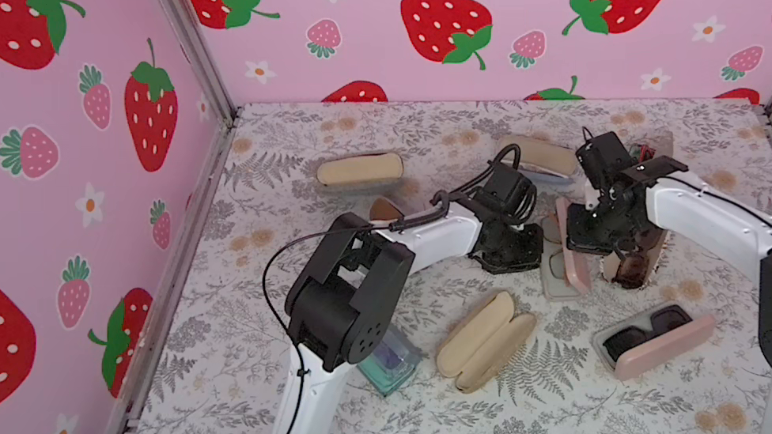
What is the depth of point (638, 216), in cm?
69.8
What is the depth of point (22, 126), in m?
0.713
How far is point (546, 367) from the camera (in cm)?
88.8
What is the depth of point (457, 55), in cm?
117.8
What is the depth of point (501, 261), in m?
0.887
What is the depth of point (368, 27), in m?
1.128
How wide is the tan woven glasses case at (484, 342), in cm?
9.4
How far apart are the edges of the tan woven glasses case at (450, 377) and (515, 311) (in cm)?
14.4
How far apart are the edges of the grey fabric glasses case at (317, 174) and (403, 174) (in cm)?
16.6
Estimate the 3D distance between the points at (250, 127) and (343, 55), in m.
0.252
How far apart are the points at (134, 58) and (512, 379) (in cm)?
81.7
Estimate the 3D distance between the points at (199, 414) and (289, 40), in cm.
68.0
